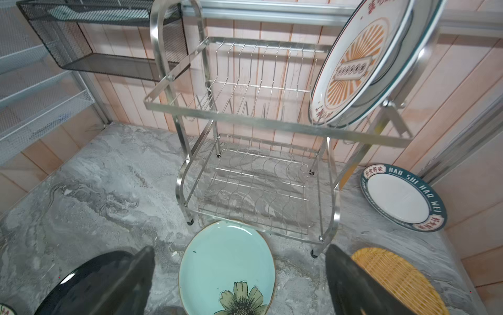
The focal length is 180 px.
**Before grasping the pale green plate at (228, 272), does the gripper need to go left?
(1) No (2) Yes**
2

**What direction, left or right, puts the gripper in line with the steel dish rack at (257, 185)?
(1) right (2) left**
1

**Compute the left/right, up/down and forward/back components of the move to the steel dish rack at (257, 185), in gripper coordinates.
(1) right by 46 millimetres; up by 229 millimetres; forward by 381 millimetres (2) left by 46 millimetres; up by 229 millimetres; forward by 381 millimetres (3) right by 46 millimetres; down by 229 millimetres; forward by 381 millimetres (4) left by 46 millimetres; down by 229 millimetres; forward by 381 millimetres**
3

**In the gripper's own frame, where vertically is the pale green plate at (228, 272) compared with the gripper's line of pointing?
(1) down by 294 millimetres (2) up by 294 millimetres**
1

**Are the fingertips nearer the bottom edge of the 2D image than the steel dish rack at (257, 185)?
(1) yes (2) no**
1

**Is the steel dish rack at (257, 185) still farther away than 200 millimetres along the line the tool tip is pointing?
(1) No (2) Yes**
2

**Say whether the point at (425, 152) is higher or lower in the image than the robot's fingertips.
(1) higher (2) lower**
1

